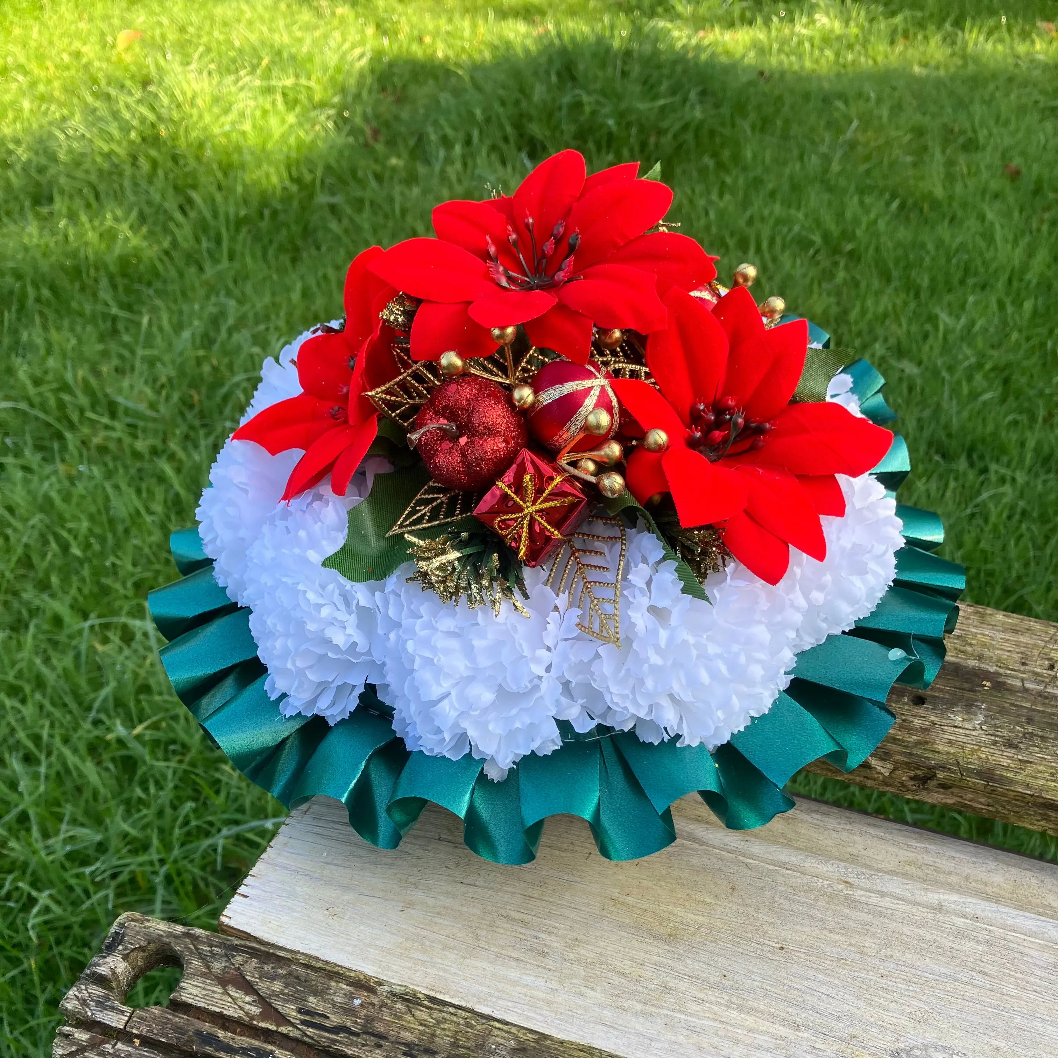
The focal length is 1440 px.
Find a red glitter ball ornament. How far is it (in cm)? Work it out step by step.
Position in the image: (469, 433)
Edge pixels: (459, 489), (478, 377)
Apparent span = sqrt((478 - 459)**2 + (489 - 377)**2) = 114 px
Real span ~ 4.2 cm
Distance = focal length * real span / apparent span = 1440 * 4.2 / 114 = 53.1 cm
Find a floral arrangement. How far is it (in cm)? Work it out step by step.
Position in the image: (557, 537)
Edge pixels: (150, 601), (937, 519)
Apparent span = sqrt((937 - 150)**2 + (601 - 519)**2) = 791 px
Real span ~ 30.3 cm
Distance = focal length * real span / apparent span = 1440 * 30.3 / 791 = 55.2 cm
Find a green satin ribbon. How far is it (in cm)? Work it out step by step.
Position in the image: (586, 761)
Edge pixels: (212, 735), (935, 672)
Apparent span = sqrt((935 - 212)**2 + (735 - 672)**2) = 726 px
Real span ~ 28.9 cm
Distance = focal length * real span / apparent span = 1440 * 28.9 / 726 = 57.3 cm
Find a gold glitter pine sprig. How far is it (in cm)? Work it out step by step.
Position in the image: (469, 569)
Edge pixels: (409, 550), (527, 590)
Apparent span = sqrt((527 - 409)**2 + (590 - 550)**2) = 125 px
Real span ~ 4.6 cm
Distance = focal length * real span / apparent span = 1440 * 4.6 / 125 = 53.0 cm
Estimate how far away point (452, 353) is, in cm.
52.3
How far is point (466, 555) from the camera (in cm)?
53.9
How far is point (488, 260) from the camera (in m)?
0.56
